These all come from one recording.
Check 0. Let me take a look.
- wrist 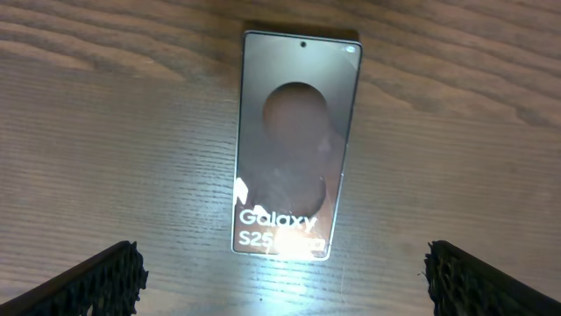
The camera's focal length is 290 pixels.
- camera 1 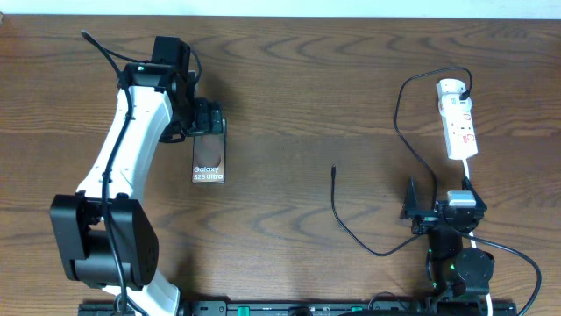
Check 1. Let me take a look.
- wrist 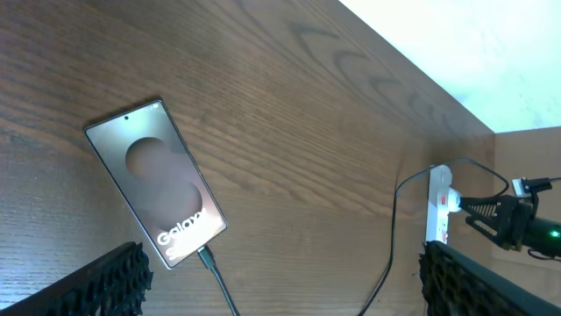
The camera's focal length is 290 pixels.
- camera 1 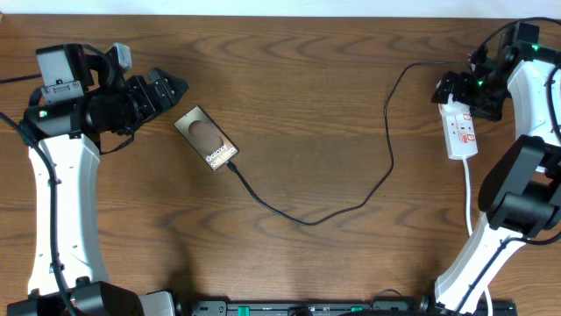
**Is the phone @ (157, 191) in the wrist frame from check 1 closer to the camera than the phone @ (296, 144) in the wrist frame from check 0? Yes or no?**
No.

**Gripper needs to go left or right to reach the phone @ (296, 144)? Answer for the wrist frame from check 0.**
Right.

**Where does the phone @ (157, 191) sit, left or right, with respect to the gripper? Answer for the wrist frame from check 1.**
Left.

